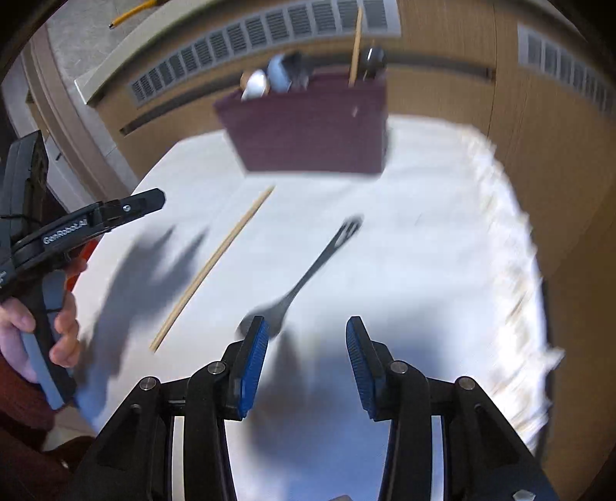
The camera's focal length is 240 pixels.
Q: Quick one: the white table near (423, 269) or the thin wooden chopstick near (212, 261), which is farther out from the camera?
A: thin wooden chopstick
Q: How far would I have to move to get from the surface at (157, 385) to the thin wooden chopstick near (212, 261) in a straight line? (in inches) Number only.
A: 6.2
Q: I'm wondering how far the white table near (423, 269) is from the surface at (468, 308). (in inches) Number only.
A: 1.7
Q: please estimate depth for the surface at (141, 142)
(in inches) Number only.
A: 19.1
